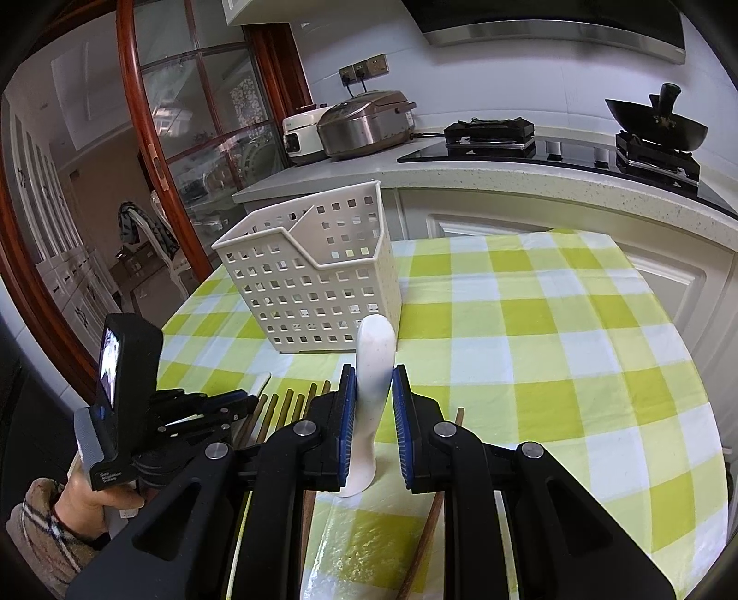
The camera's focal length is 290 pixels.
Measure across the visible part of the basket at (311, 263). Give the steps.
Actual size ≈ 16.1 cm
Edges: (292, 199), (325, 350)
Apparent size = √((325 - 292)² + (350 - 199)²) = 155 px
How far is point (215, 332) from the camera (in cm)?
38.7
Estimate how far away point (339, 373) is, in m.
0.273
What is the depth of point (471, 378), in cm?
23.2
